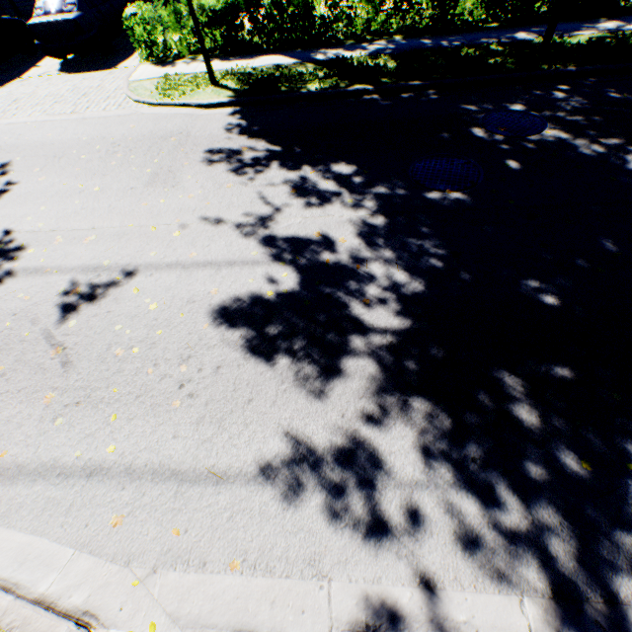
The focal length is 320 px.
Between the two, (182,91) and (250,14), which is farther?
(250,14)

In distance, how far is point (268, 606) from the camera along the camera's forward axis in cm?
232

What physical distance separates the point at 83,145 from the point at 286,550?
8811 millimetres

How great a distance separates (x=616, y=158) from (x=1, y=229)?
1030 centimetres

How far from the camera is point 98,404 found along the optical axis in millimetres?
3396

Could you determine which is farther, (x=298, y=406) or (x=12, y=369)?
(x=12, y=369)

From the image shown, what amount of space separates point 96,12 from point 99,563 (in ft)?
50.2

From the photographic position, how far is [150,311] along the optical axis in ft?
13.4

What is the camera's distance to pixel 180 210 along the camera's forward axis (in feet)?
17.4

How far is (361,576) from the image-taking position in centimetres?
237

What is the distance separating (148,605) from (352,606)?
1533 mm

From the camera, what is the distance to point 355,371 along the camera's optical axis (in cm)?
333

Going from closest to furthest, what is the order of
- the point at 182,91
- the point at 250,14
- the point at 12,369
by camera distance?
the point at 12,369
the point at 182,91
the point at 250,14

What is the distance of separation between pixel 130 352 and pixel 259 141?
4949 millimetres

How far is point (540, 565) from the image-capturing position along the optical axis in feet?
7.57

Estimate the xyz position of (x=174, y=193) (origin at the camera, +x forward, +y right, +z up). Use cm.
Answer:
(565, -253, 220)

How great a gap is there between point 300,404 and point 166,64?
11.5 m

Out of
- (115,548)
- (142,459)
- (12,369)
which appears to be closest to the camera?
(115,548)

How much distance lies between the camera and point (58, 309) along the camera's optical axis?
14.0 feet

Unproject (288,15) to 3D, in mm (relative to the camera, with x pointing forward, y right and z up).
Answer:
(8961, -770, 8527)

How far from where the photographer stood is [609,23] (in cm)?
819

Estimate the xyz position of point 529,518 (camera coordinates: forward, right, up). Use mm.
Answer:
(2471, 1672, -1587)

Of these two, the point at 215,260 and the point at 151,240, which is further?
the point at 151,240
